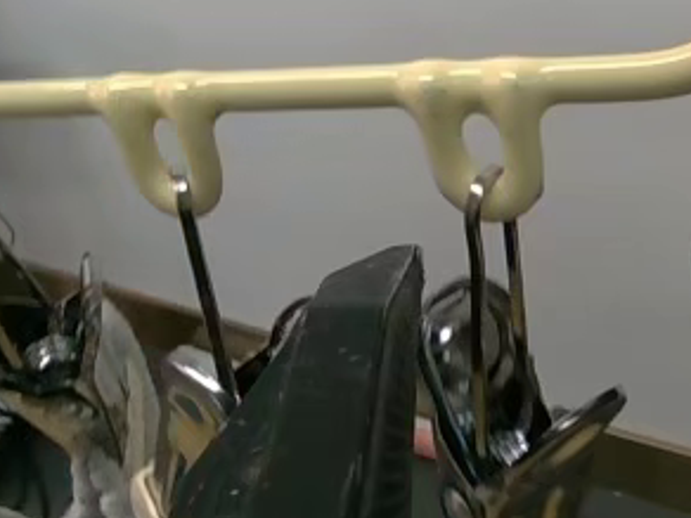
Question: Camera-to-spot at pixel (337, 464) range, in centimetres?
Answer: 6.7

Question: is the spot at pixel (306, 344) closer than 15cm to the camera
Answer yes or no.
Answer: Yes.

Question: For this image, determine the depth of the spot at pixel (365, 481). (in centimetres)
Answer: 6.7

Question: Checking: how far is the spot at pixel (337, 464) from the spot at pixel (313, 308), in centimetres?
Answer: 2.0

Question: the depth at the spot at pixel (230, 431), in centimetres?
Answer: 7.4

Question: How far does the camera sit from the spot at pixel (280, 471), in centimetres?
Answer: 6.7

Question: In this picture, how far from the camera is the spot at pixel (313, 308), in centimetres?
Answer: 8.4

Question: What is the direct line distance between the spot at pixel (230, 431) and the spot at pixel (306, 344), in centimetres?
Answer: 0.9

